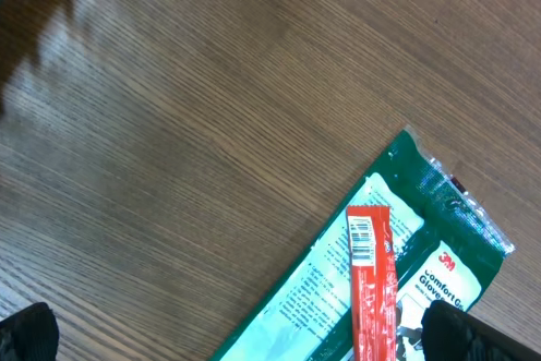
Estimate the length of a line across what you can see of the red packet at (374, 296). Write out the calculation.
True size ≈ 2.8 cm
Endpoints: (352, 298), (395, 296)
Apparent size = √((395 − 352)² + (298 − 296)²) = 43 px
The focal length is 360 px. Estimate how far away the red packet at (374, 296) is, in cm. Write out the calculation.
Distance = focal length × true size / apparent size = 360 × 2.8 / 43 = 23.4 cm
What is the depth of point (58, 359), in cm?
21.5
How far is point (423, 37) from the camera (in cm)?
26.0
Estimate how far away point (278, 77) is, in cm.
23.8
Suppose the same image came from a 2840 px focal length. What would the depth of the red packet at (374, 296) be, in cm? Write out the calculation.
Distance = focal length × true size / apparent size = 2840 × 2.8 / 43 = 184.9 cm
